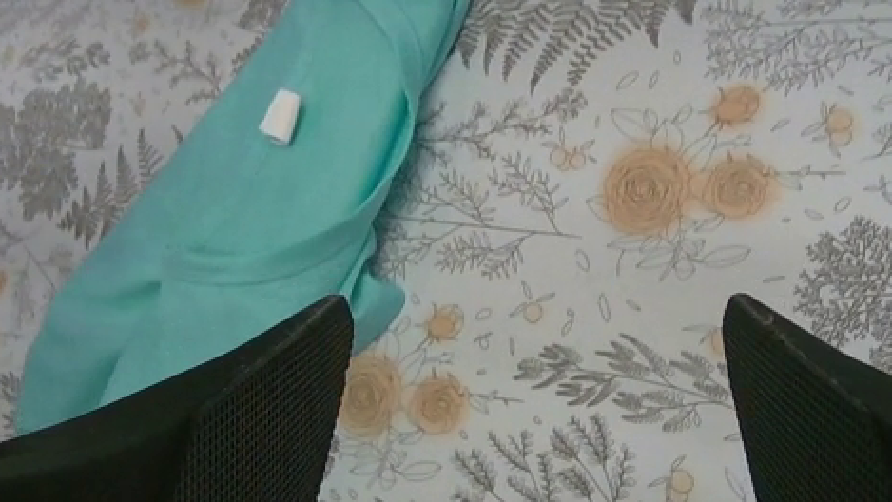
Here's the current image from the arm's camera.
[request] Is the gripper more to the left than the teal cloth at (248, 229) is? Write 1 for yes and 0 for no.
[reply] 0
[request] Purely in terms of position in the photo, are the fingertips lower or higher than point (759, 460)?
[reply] higher
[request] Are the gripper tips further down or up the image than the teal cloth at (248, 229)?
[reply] down
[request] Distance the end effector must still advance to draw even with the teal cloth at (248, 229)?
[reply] 15.4 centimetres
